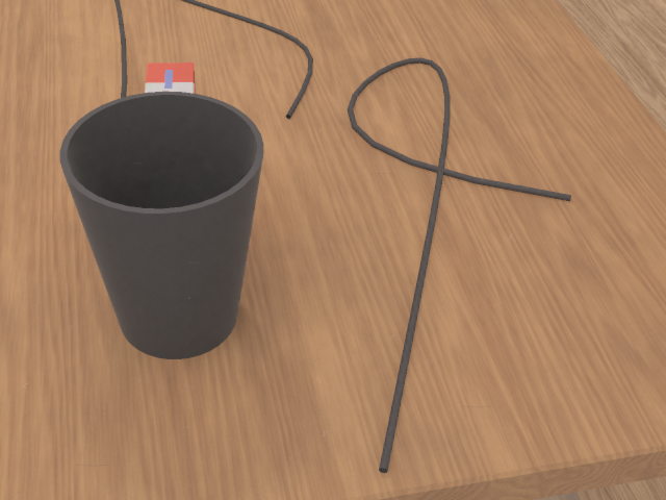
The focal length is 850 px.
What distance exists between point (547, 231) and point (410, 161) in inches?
3.95

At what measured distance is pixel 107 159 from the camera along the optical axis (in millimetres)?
410

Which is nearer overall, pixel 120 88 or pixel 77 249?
pixel 77 249

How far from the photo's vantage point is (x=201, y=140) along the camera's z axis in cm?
42.1

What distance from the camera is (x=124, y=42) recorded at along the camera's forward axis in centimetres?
64.2

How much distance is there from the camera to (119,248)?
36.8 cm

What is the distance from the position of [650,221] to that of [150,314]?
0.320 meters

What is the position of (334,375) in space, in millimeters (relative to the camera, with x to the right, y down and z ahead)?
(1, 64, 431)

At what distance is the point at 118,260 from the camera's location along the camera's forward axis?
0.377m

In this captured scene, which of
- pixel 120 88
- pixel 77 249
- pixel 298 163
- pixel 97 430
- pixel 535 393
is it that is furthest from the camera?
pixel 120 88

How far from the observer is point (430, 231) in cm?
50.8

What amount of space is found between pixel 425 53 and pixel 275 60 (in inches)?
4.66

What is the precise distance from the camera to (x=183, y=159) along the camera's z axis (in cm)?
42.9

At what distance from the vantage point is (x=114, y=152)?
412 mm

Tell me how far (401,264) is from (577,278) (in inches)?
4.04

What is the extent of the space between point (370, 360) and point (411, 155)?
17.9 cm

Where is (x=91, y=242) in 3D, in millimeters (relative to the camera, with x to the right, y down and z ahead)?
(-110, -4, 385)

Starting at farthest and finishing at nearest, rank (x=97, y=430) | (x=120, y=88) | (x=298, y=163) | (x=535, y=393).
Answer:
(x=120, y=88) > (x=298, y=163) > (x=535, y=393) > (x=97, y=430)

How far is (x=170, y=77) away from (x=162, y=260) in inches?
6.37

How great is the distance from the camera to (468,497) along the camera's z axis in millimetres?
402

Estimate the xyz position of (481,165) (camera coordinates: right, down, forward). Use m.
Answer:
(0.099, -0.057, 0.566)

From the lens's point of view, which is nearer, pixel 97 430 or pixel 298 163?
pixel 97 430
